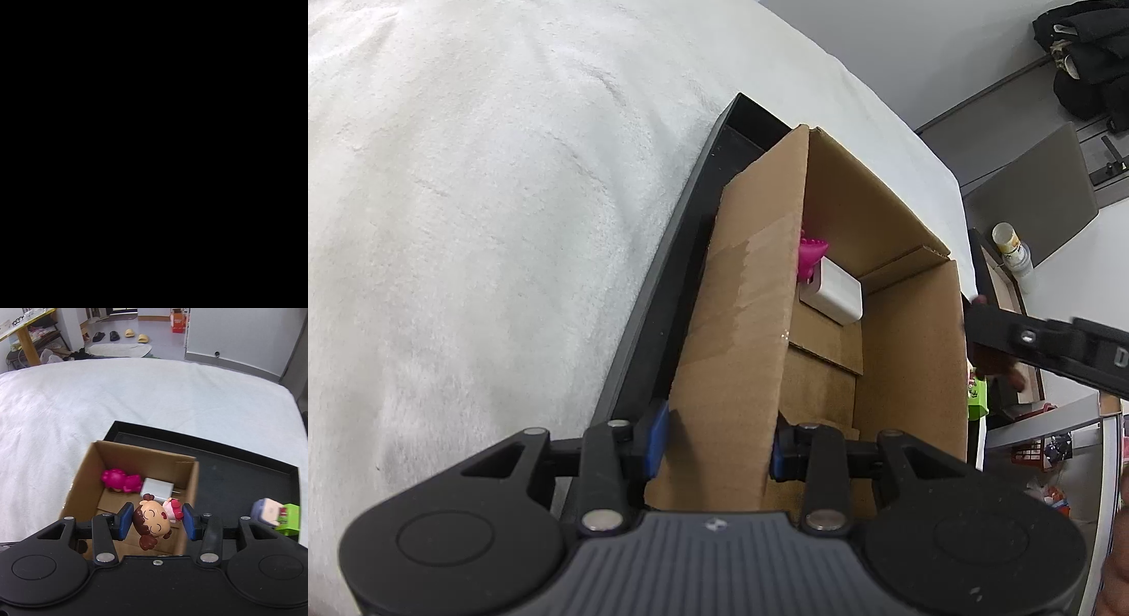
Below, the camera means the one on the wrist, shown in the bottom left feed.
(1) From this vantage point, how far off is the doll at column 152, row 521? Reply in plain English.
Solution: 11.7 cm from the camera.
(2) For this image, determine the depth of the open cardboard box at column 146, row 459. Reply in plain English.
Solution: Its depth is about 24.3 cm.
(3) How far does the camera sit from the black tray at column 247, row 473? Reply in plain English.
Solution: The depth is 31.1 cm.
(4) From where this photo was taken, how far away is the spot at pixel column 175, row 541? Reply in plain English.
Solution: Somewhere near 25.1 cm.
